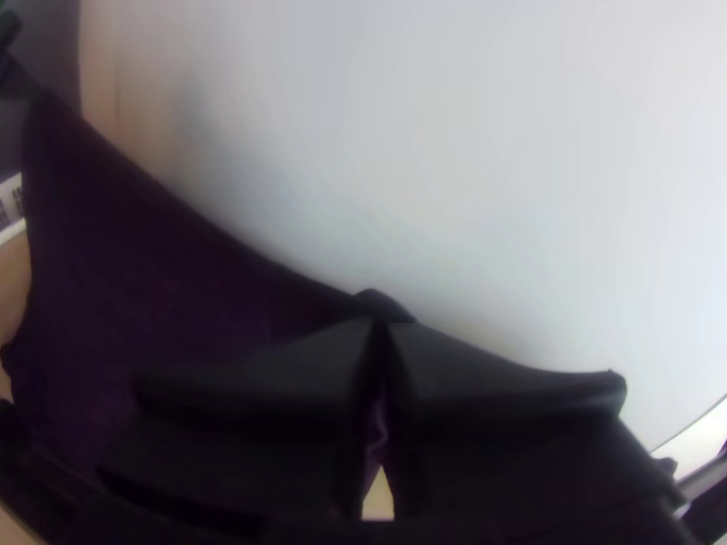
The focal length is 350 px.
Question: If I'm looking through this camera, how far away is pixel (294,144)?
Answer: 56.5 cm

Question: Give me the range from the camera to pixel (273,136).
Answer: 57.6 cm

Question: How much distance separates the camera from pixel (655,352)?
Answer: 43.9 cm

Question: does pixel (542,63) exceed 48 cm in distance from the camera
Answer: no

Question: Can you tell how far pixel (461,236) is from the camera?
Answer: 51.3 cm

